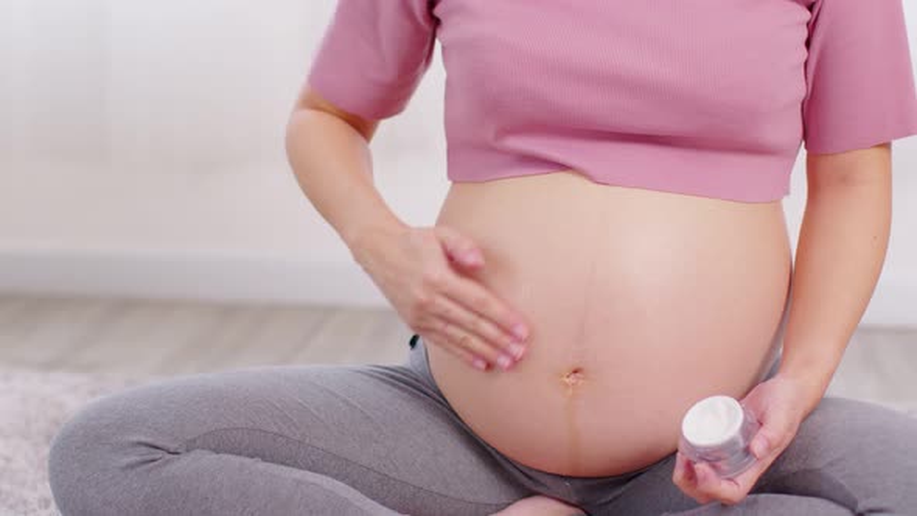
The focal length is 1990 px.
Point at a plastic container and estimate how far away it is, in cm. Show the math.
Location: (720, 434)
Edge pixels: (697, 403), (745, 470)
Apparent span = √((745 − 697)² + (470 − 403)²) = 82 px
Real span ≈ 6.5 cm
Depth = focal length × real span ÷ apparent span = 1990 × 6.5 ÷ 82 = 157.7 cm
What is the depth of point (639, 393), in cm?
171.1
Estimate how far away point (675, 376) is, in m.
1.713
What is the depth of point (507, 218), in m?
1.750
